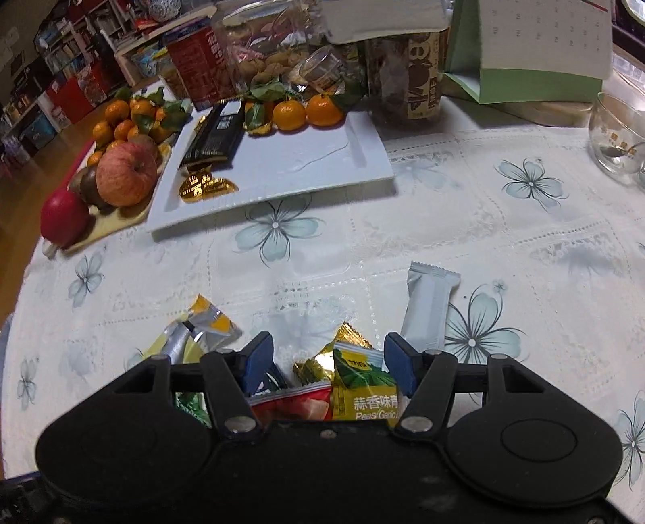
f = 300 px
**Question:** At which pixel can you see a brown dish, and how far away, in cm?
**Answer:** I can't answer that: there isn't a brown dish in the photo.

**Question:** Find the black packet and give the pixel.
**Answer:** (216, 136)

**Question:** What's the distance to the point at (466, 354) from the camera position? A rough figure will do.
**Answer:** About 18 centimetres

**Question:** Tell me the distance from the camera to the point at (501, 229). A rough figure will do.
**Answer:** About 23 centimetres

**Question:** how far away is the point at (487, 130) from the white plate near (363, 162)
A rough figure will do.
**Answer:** About 17 centimetres

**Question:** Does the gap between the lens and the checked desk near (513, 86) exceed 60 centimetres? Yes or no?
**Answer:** This photo doesn't show any checked desk.

